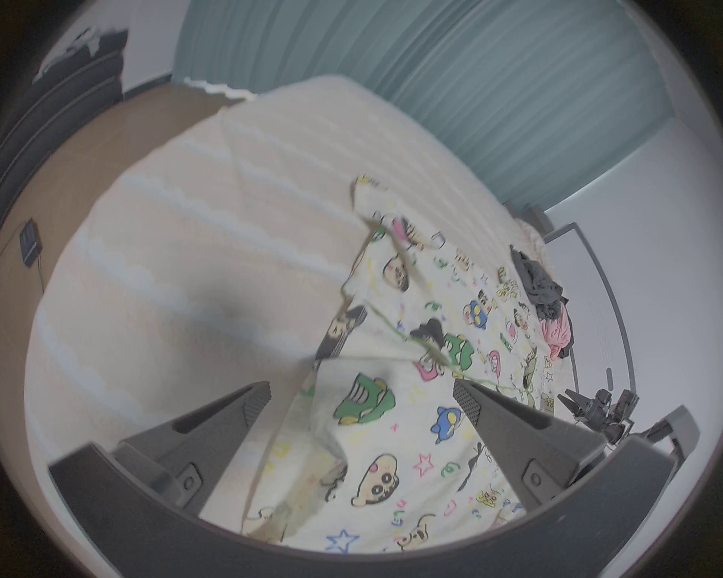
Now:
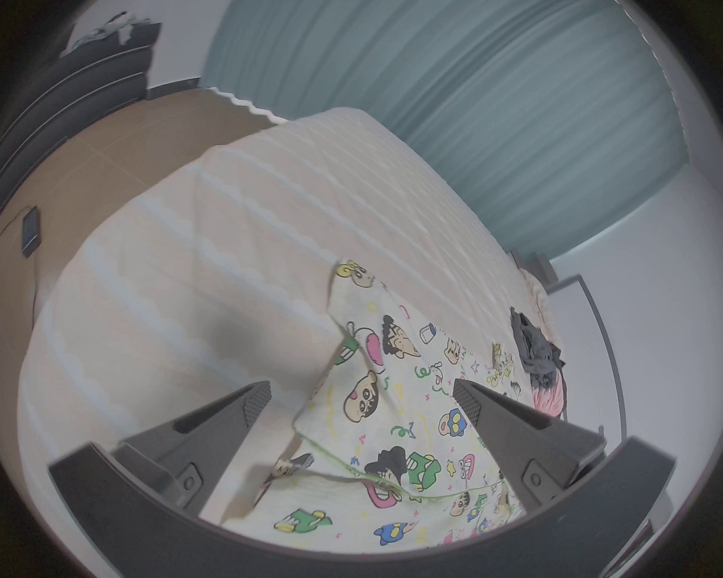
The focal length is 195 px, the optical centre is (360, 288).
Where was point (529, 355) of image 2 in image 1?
[532, 285]
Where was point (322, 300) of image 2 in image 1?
[348, 202]
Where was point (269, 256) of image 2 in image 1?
[299, 170]
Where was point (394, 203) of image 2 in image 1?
[391, 145]
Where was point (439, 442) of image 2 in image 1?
[467, 329]
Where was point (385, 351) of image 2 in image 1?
[408, 240]
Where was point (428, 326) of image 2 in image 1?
[438, 234]
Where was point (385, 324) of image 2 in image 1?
[403, 221]
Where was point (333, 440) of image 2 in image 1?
[378, 303]
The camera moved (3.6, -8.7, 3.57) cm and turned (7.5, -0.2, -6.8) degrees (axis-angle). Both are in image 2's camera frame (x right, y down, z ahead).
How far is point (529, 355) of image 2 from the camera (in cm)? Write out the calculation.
Same point in image 1: (532, 285)
Lens distortion: too large to triangulate
Depth by eye ≈ 48.3 cm
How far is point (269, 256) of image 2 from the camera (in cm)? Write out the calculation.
Same point in image 1: (299, 170)
Lens distortion: too large to triangulate
Depth by eye ≈ 18.7 cm
